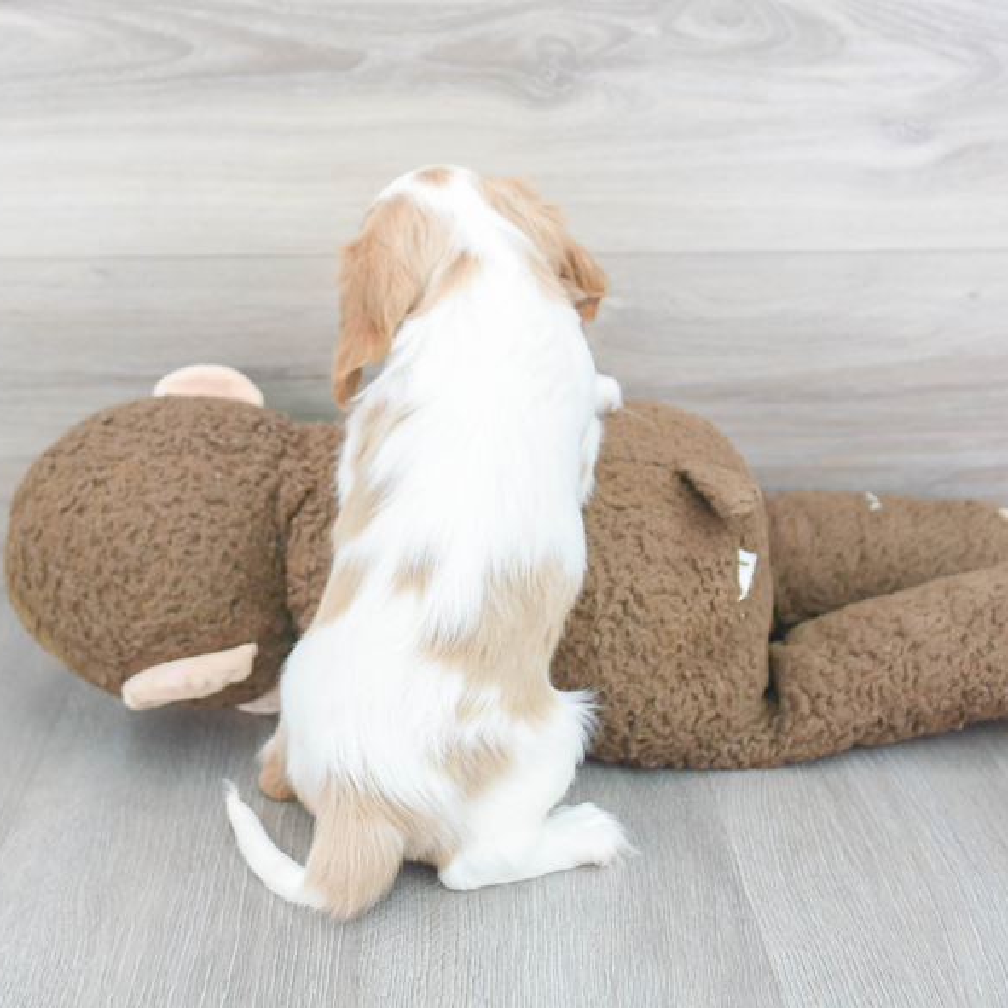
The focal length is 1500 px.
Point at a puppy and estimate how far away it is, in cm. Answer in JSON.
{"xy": [449, 556], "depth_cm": 58.5}
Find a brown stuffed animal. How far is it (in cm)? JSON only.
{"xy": [655, 604], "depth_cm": 66.0}
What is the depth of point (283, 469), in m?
0.689
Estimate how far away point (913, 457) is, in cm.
81.5
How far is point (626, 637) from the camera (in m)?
0.659
